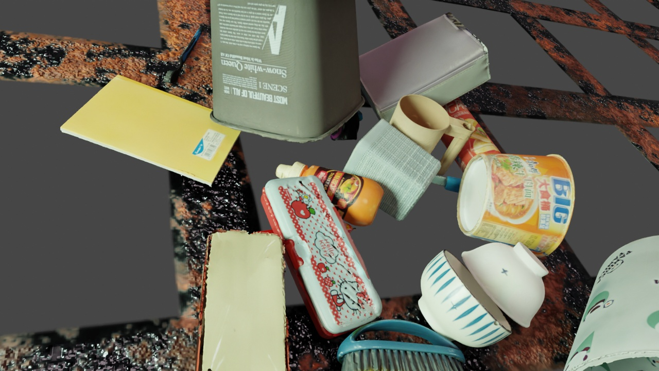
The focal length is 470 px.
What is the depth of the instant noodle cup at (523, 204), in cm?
67.9
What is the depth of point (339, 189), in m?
0.612
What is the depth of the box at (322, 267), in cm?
55.9
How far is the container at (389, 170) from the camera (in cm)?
68.4
